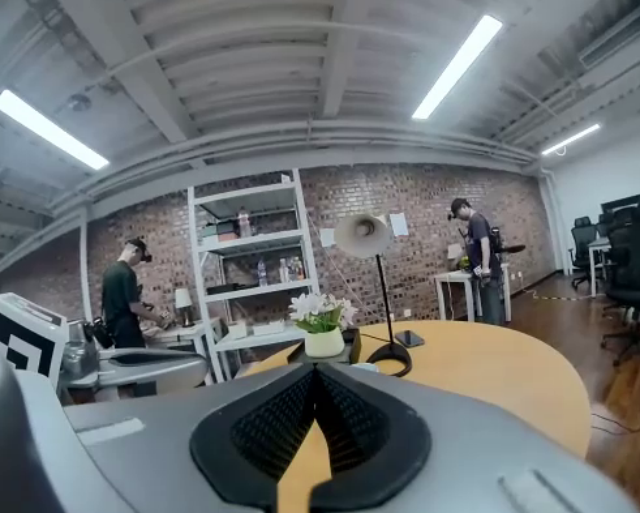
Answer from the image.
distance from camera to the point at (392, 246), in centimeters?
Looks like 231.2 centimeters.
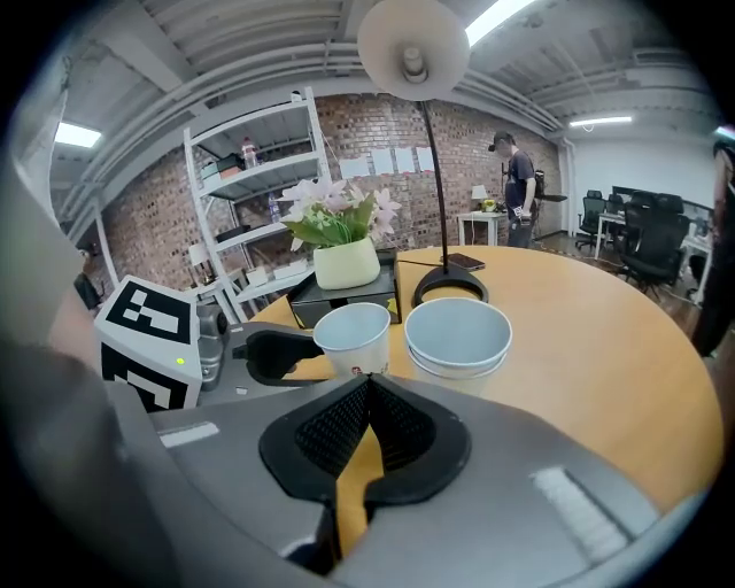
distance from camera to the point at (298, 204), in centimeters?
Looks like 25.0 centimeters.
